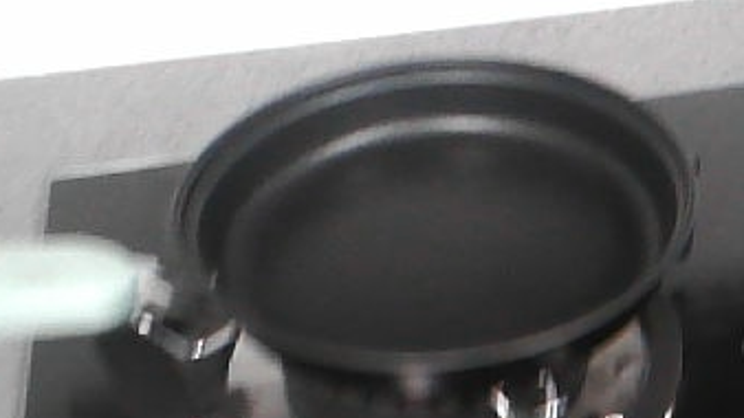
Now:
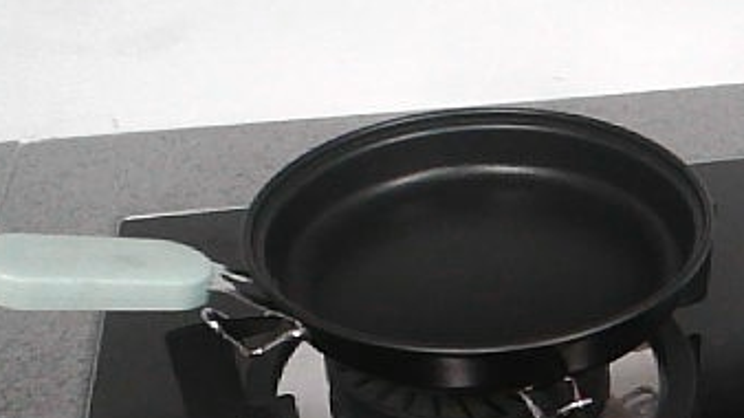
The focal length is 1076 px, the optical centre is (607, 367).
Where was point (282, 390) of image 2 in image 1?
[232, 382]
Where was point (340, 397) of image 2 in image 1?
[294, 393]
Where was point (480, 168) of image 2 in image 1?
[439, 123]
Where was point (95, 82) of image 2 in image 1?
[16, 17]
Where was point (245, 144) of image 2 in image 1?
[182, 82]
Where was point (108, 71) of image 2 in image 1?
[29, 4]
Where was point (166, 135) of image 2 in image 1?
[98, 72]
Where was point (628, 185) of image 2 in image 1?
[603, 142]
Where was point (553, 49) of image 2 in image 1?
out of view
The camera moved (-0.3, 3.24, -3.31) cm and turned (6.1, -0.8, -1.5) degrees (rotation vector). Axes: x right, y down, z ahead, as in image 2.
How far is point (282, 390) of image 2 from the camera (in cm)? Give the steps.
Same point in image 1: (232, 382)
Lens distortion: small
With the camera's turn undone = (232, 382) rotated by (-6.1, 0.8, 1.5) degrees = (245, 487)
Shift in y = 487 − 390 = 97 px
Pixels from centre = 487 − 367 = 120 px
Depth = (focal length × move down − pixels from centre × move ahead) ÷ shift = (1076 × 3.24 − 120 × (-3.31)) ÷ 97 = (3486.24 − (-397.2)) ÷ 97 = 3883.44 ÷ 97 = 40.0 cm
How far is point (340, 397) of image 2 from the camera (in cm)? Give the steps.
Same point in image 1: (294, 393)
Lens distortion: small
With the camera's turn undone = (294, 393) rotated by (-6.1, 0.8, 1.5) degrees = (306, 500)
Shift in y = 500 − 397 = 103 px
Pixels from centre = 500 − 367 = 133 px
Depth = (focal length × move down − pixels from centre × move ahead) ÷ shift = (1076 × 3.24 − 133 × (-3.31)) ÷ 103 = (3486.24 − (-440.23)) ÷ 103 = 3926.47 ÷ 103 = 38.1 cm
